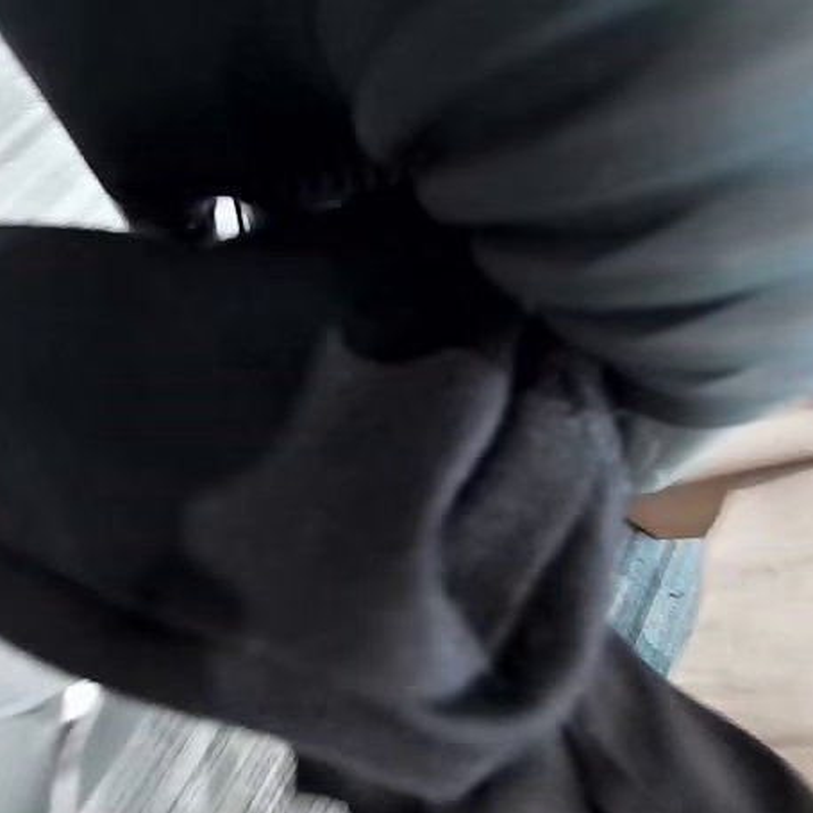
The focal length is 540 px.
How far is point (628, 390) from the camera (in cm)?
7.2
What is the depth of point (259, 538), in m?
0.07
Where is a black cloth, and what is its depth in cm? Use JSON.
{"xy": [274, 486], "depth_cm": 6.9}
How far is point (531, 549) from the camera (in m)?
0.07
